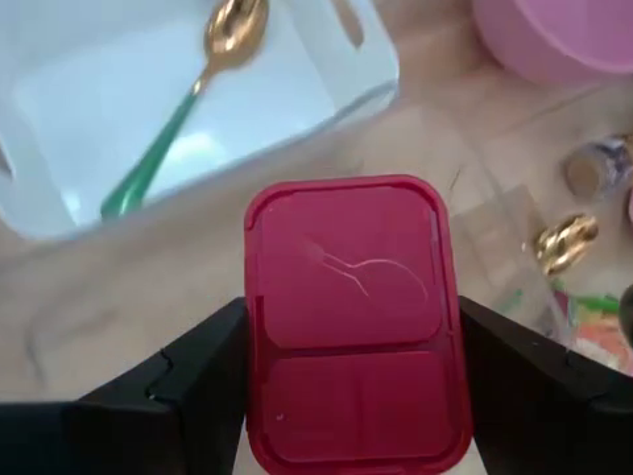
The direct distance between the spot at pixel (x=100, y=205) and the red food container at pixel (x=350, y=317) works out to 21.2 centimetres.
Looking through the camera, the spot at pixel (x=555, y=335) is about 29.6 centimetres away.
The distance between the lens and the red food container at pixel (x=350, y=317) is 8.8 centimetres.
Between the spot at pixel (x=152, y=139) and the spot at pixel (x=342, y=360), the nearer to the camera turns out to be the spot at pixel (x=342, y=360).
